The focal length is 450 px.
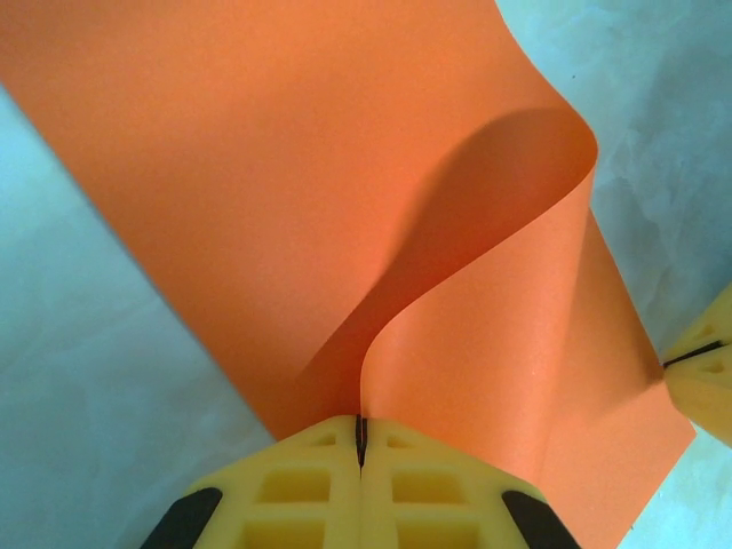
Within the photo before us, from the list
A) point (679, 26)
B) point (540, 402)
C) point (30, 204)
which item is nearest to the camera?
point (30, 204)

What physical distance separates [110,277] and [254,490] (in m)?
0.043

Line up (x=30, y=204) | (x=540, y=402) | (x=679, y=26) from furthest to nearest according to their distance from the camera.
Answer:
(x=679, y=26) > (x=540, y=402) > (x=30, y=204)

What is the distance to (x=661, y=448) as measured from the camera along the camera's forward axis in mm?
135

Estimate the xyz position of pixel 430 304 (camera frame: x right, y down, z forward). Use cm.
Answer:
(1.6, 0.6, 10.0)

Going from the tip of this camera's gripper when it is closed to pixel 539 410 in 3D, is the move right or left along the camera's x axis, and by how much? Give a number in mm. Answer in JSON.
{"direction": "right", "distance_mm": 44}

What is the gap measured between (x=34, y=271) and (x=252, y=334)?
3.7cm

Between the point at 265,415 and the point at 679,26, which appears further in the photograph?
the point at 679,26

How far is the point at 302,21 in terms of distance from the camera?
0.088 metres

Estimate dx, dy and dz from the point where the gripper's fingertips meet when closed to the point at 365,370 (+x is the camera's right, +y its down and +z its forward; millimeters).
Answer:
(1, -15, 2)

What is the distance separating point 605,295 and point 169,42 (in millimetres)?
120

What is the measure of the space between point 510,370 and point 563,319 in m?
0.022

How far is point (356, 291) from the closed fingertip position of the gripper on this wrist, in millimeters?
32

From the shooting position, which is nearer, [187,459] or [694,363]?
[187,459]

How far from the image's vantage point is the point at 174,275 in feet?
0.266

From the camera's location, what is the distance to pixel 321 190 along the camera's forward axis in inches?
3.57

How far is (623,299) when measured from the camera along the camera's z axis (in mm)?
126

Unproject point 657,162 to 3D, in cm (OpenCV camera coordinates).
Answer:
(8.7, -3.4, 13.0)

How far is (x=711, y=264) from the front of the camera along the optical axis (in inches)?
5.58

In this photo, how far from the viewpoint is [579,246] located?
0.384ft

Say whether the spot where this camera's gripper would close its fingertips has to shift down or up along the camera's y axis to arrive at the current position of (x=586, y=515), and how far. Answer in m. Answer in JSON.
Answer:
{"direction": "down", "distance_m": 0.032}

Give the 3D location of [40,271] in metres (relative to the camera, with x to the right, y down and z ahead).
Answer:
(-0.052, -0.001, 0.073)

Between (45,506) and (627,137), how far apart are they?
0.157m

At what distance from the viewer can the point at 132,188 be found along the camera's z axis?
78 mm

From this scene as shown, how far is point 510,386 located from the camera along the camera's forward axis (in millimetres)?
104

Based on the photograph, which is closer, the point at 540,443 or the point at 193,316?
the point at 193,316

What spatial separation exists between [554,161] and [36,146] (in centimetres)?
11.0
